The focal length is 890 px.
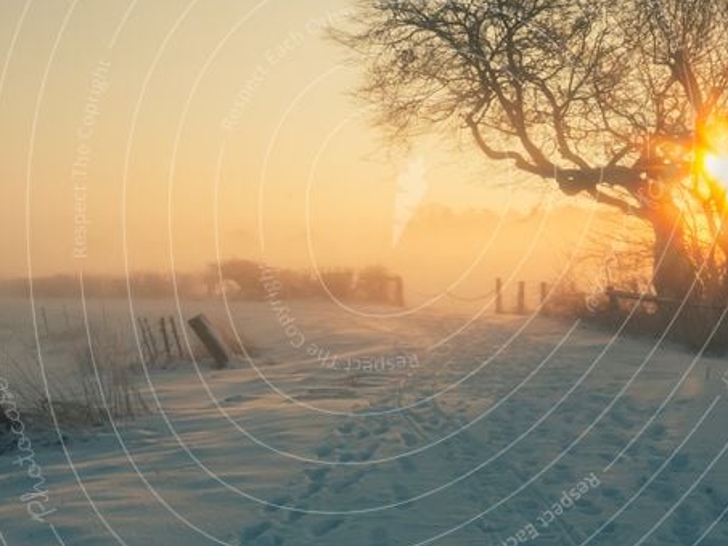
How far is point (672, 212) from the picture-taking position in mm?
20225

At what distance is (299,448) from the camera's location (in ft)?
27.2

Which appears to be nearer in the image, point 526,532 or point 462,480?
point 526,532

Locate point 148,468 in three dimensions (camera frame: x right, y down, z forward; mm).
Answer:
(-1792, 1628, 7568)

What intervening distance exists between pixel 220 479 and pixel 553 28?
16631 mm

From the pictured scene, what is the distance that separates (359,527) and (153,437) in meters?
3.37

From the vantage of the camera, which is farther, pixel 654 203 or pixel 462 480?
pixel 654 203

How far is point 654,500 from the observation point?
6.40 metres

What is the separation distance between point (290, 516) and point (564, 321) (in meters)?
16.0

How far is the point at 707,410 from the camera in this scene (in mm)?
9137

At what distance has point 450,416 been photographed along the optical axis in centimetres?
972

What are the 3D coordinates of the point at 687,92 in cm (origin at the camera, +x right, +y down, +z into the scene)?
(723, -404, 1939)

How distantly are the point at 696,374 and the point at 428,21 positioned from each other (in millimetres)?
13060

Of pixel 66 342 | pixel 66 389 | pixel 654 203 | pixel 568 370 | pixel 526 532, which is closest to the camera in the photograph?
pixel 526 532

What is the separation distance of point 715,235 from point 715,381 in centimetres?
845

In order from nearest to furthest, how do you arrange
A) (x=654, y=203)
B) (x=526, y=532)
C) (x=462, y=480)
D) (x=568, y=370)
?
(x=526, y=532) → (x=462, y=480) → (x=568, y=370) → (x=654, y=203)

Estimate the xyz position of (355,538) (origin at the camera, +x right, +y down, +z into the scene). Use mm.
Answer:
(-47, 1721, 5812)

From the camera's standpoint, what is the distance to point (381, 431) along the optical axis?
9048 millimetres

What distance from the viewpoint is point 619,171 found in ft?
70.3

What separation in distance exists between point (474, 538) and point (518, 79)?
58.2 ft

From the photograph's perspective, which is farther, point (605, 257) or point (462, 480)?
point (605, 257)

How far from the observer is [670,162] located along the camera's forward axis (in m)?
20.4

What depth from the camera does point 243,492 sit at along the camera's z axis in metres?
6.87
